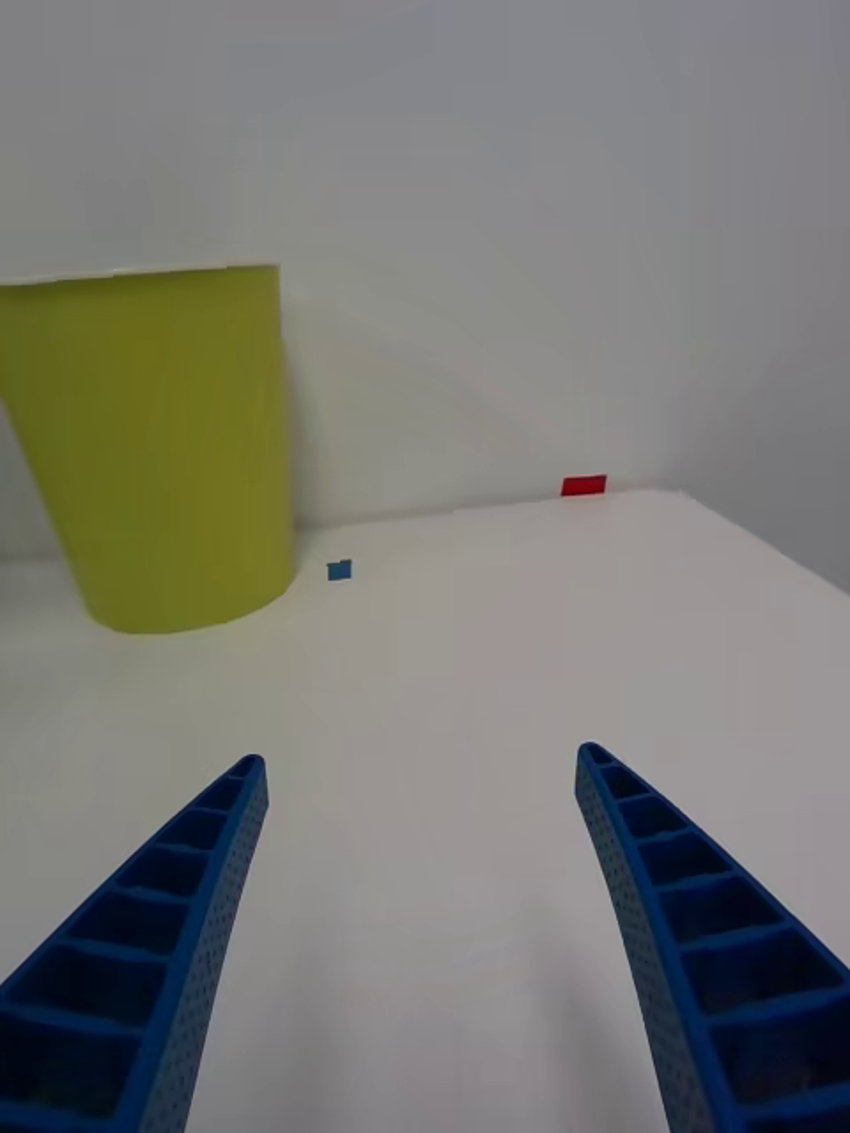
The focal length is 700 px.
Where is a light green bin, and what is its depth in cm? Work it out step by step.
Pixel: (163, 443)
Opposite edges: (135, 274), (162, 632)
Size in pixels = √((162 - 135)² + (632 - 274)²) = 359 px
Actual size ≈ 22.9 cm
Distance from the camera = focal length · actual size / size in pixels = 700 · 22.9 / 359 = 44.7 cm
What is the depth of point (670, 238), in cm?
58.3
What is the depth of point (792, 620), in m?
0.433
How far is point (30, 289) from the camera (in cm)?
36.5
